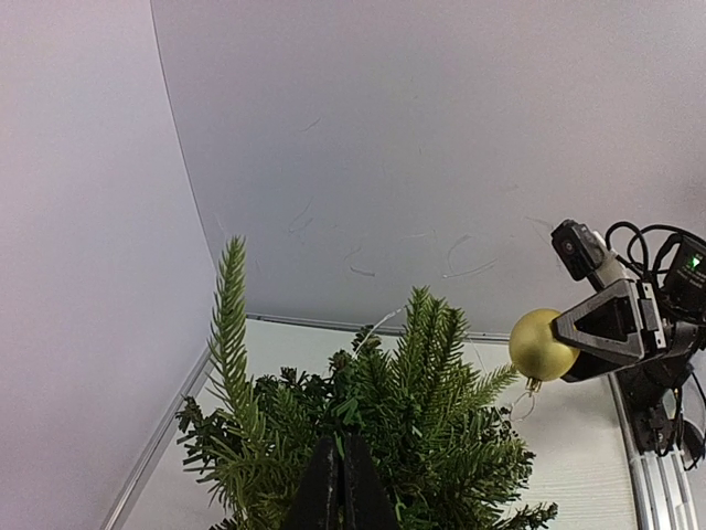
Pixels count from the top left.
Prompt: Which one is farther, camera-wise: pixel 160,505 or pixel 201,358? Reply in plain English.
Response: I'd go with pixel 201,358.

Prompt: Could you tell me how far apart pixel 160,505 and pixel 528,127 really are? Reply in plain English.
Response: My estimate is 29.7 inches.

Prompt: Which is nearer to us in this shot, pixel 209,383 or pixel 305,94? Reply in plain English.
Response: Pretty sure it's pixel 305,94.

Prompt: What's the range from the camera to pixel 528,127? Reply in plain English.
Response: 18.3 inches, roughly.

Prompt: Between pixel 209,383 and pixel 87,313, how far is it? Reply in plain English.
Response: Best guess: 10.4 inches.

